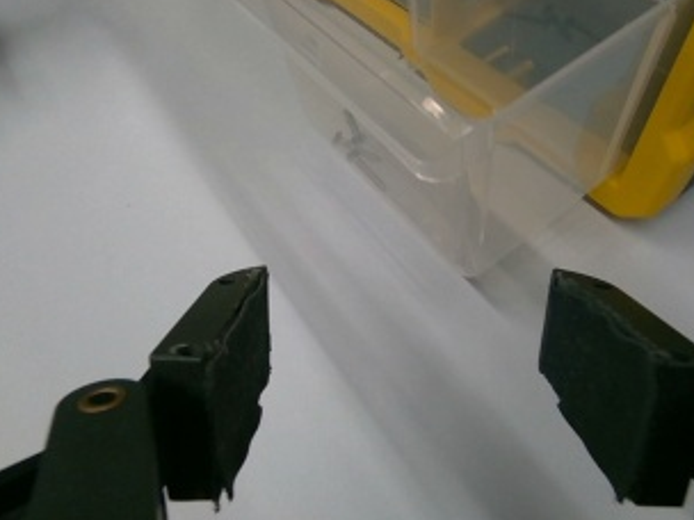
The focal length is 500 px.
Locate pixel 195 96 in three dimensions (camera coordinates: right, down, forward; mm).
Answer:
(-89, -96, 293)

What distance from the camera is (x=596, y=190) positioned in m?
0.200

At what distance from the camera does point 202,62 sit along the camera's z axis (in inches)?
12.16

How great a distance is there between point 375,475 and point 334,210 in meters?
0.116

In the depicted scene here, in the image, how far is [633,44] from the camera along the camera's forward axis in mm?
142

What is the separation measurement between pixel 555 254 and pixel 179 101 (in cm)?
22.6

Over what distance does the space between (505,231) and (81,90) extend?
0.923ft

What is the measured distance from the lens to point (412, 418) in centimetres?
17.8

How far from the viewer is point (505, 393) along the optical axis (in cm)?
17.6

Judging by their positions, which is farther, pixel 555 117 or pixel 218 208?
pixel 218 208

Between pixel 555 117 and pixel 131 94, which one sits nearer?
pixel 555 117

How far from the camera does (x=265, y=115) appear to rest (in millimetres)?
273

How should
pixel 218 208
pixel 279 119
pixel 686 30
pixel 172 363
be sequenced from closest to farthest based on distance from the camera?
pixel 172 363, pixel 686 30, pixel 218 208, pixel 279 119

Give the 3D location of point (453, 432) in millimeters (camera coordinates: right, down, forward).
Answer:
(37, 61, 173)

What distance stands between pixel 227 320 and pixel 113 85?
294 millimetres

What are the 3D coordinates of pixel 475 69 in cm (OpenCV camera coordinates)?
(6.1, -9.0, 23.3)

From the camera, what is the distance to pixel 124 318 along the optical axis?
22.3 centimetres

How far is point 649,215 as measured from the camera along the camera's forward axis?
189 millimetres

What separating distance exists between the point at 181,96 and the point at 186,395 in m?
0.266

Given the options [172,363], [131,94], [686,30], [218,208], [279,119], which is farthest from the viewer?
[131,94]

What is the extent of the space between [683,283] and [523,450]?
0.294ft

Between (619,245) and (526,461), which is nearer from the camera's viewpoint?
(526,461)

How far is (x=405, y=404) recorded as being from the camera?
0.593ft
